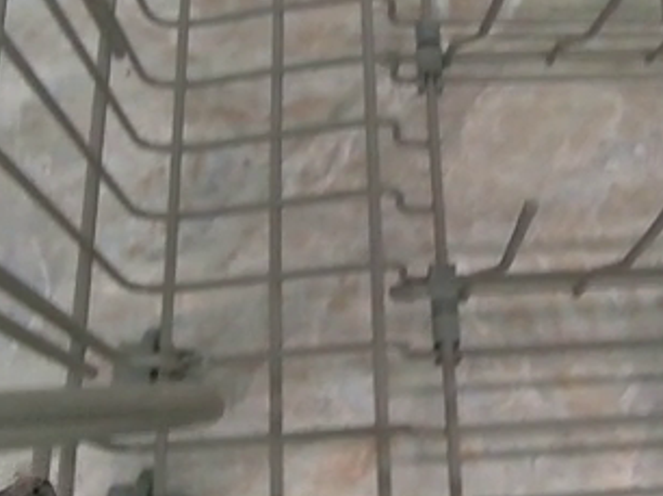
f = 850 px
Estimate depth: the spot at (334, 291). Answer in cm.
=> 35.9
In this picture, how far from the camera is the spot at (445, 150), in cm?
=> 37.9
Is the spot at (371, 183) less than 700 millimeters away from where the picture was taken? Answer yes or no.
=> yes
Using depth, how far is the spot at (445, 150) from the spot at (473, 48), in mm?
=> 55
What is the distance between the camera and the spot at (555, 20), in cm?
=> 39.6
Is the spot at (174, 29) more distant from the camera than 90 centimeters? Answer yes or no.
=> no
